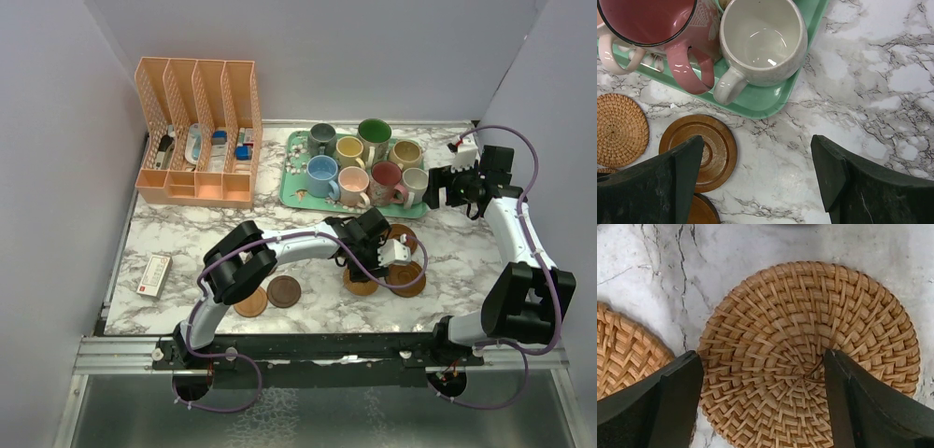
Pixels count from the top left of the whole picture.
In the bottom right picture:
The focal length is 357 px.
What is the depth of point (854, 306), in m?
0.14
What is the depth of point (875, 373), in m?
0.15
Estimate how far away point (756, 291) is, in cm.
14.3
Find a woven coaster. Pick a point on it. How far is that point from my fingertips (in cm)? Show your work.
Where the fingertips would meet: pixel (761, 358), depth ≈ 14.9 cm
Woven coaster: pixel (810, 359), depth ≈ 15.1 cm
Ahead = object depth - fingertip depth = 15.1 - 14.9 = 0.2 cm
Right of the fingertips ≈ 2.0 cm
Down from the fingertips ≈ 0.1 cm
Total distance = √(ahead² + right² + down²) = √(0.2² + 2.0² + 0.1²) = 2.0 cm
